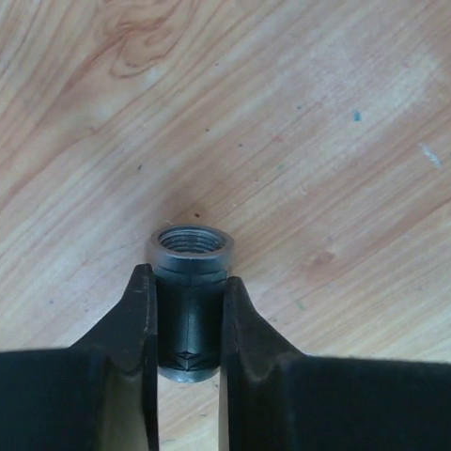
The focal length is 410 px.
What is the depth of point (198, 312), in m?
0.121
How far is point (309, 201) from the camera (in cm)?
14.4
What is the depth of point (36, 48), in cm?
13.0
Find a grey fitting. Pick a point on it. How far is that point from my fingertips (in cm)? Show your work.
Where the fingertips would meet: at (194, 280), depth ≈ 14.9 cm
Grey fitting: at (193, 295), depth ≈ 12.0 cm
Forward = object depth - fingertip depth = 12.0 - 14.9 = -2.9 cm
Right of the fingertips ≈ 0.0 cm
Down from the fingertips ≈ 0.1 cm
Distance = sqrt(forward^2 + right^2 + down^2) = sqrt((-2.9)^2 + 0.0^2 + 0.1^2) = 2.9 cm
